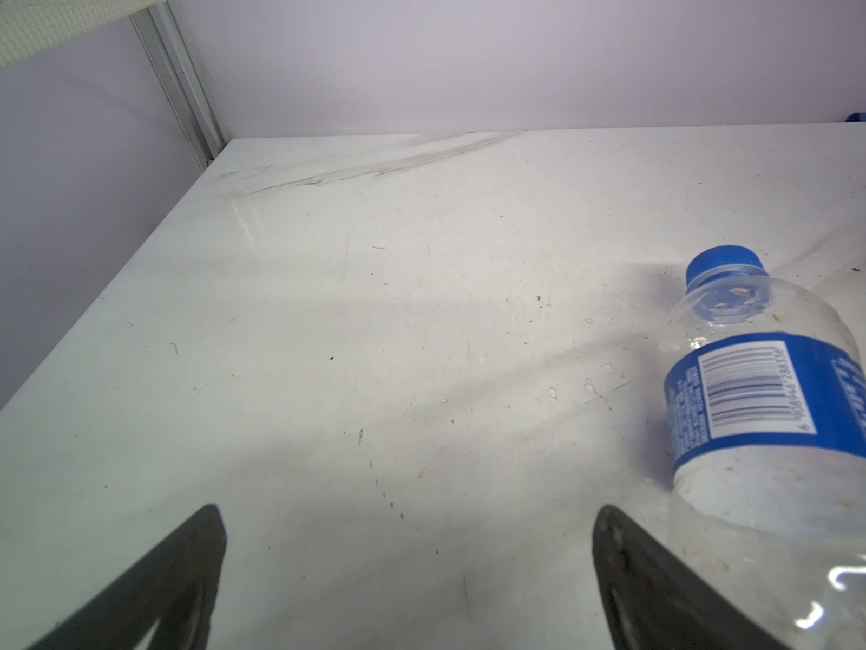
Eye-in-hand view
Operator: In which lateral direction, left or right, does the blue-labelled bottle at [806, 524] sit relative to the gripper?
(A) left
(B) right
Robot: (B) right
